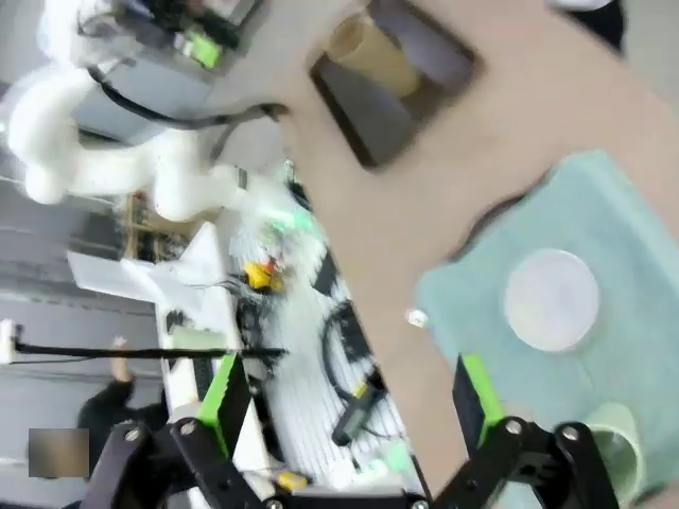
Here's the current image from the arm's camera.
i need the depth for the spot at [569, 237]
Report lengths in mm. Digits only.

427

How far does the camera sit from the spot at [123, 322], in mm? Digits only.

3102

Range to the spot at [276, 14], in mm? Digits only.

2955

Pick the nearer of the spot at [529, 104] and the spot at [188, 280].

spot at [529, 104]

